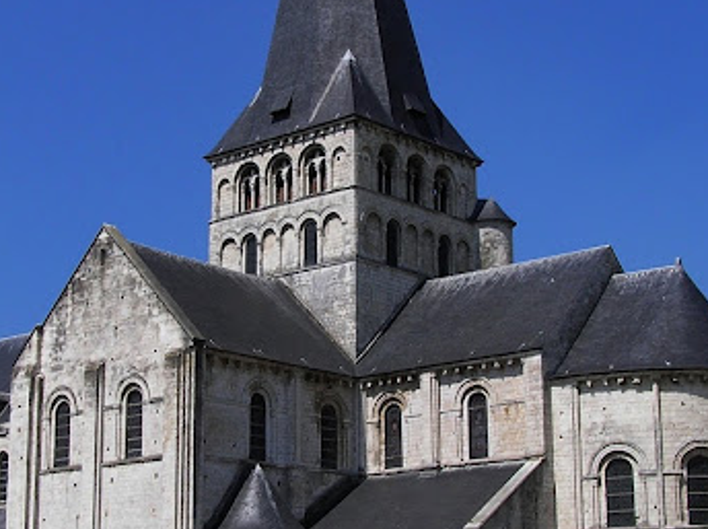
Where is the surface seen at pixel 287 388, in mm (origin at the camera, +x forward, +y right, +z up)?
(44283, -1983, -3655)

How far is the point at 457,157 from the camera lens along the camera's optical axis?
5342 cm

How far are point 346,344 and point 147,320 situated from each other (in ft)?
24.0

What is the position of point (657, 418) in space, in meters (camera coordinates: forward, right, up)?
(39.97, 8.04, -4.09)

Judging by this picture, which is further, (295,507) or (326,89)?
(326,89)

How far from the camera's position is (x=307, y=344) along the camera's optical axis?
46.3 meters

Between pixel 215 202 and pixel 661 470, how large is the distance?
65.9 ft

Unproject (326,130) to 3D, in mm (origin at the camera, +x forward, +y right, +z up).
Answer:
(49673, -926, 4454)

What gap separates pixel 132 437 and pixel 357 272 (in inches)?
371

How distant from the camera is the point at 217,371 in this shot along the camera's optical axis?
138 feet

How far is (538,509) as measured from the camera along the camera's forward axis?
40.6 metres

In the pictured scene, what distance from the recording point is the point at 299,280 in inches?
1954

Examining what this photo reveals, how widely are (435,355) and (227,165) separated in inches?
480

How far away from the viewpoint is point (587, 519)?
133 ft

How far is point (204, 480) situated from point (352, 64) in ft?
54.2

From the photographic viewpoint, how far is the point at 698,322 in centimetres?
4137

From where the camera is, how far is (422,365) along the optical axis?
44330mm

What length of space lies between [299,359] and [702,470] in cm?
1222

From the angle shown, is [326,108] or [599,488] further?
[326,108]

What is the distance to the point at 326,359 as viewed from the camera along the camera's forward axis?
1816 inches

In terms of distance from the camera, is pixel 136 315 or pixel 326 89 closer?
pixel 136 315
